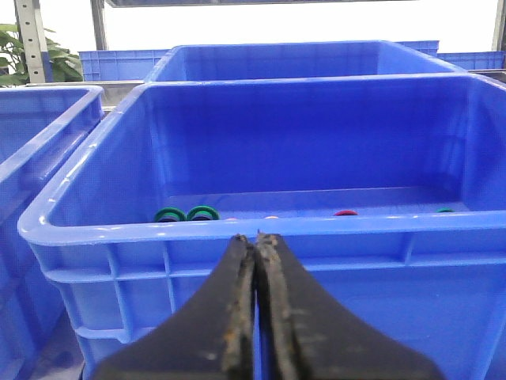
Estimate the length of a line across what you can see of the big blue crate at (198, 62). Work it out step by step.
Physical span ≈ 43.5 cm
Edge pixels: (157, 64), (429, 56)
Apparent span = √((429 - 157)² + (64 - 56)²) = 272 px
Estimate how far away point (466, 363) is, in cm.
26.8
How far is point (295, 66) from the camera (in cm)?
81.2
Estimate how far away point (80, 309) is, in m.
0.234
